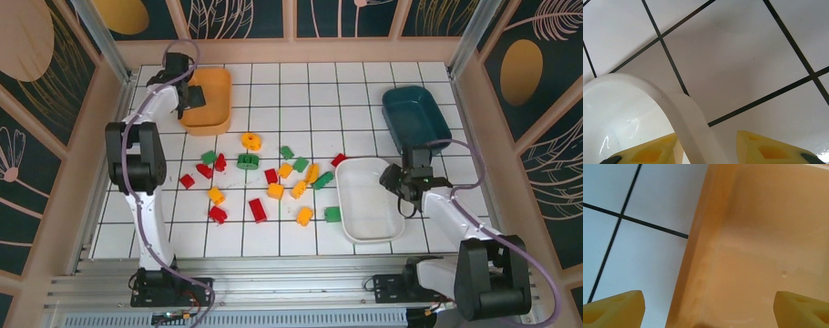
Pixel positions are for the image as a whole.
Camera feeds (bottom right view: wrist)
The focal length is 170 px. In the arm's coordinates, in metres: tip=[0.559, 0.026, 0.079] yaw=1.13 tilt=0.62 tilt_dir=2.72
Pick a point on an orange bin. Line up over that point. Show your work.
Orange bin: at (707, 218)
Going straight down, the gripper lands at: (709, 284)
Gap right in the image ≈ -0.002 m
Gap up in the image ≈ 0.063 m
Image right, in the arm's axes = (cos(yaw), sin(yaw)) = (cos(1.13), sin(1.13)) = (0.427, 0.904)
Image up, in the arm's axes = (-sin(yaw), cos(yaw)) = (-0.904, 0.427)
Move = gap right × image right + gap up × image up = -0.002 × (0.427, 0.904) + 0.063 × (-0.904, 0.427) = (-0.058, 0.025) m
Target = tip + move = (0.559, 0.026) + (-0.058, 0.025) = (0.501, 0.051) m
Length of the move = √((-0.058)² + 0.025²) = 0.063 m
Lined up before the move (within 0.02 m)? 0.063 ≥ 0.02, so no
